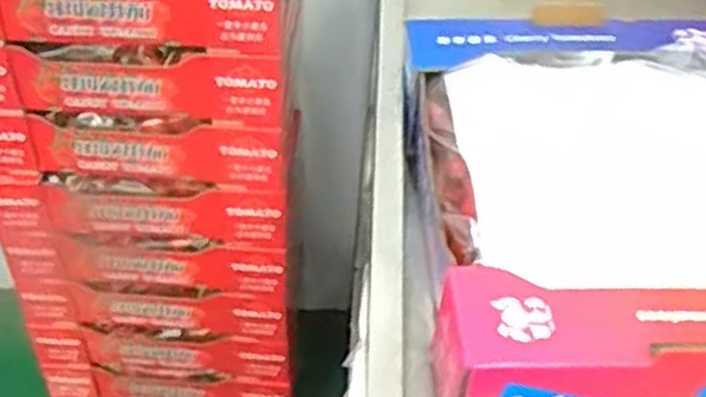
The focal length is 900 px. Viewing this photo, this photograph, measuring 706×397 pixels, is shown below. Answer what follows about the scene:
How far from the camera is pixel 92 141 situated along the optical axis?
1.11 m

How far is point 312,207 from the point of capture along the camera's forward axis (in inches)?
63.95

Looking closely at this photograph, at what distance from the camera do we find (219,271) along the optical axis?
125.7 cm

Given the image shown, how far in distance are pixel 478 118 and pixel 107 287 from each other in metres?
0.73

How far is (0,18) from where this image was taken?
972 millimetres

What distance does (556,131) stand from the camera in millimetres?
772

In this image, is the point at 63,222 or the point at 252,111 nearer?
the point at 252,111

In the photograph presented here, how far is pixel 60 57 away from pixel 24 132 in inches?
5.12

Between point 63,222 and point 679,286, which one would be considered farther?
point 63,222

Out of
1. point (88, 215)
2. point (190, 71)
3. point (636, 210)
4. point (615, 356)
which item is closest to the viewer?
point (615, 356)

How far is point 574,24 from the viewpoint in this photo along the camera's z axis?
867 millimetres

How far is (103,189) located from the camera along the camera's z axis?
117.3 cm

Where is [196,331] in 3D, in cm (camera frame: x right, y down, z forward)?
(-24.0, 20.3, 137.2)

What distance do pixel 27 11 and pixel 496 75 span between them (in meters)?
0.52

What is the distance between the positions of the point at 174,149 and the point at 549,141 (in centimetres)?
51.9

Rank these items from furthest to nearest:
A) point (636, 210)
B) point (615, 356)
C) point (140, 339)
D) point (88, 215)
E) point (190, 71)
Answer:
point (140, 339), point (88, 215), point (190, 71), point (636, 210), point (615, 356)

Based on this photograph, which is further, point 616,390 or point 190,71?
point 190,71

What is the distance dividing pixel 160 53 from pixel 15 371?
2.972 ft

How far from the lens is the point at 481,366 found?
1.951ft

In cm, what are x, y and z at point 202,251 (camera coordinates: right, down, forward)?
(-20.8, 7.3, 123.3)

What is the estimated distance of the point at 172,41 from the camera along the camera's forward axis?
99.4cm

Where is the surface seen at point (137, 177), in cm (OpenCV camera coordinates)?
(-28.3, -2.7, 116.3)

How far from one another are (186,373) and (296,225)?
351 mm
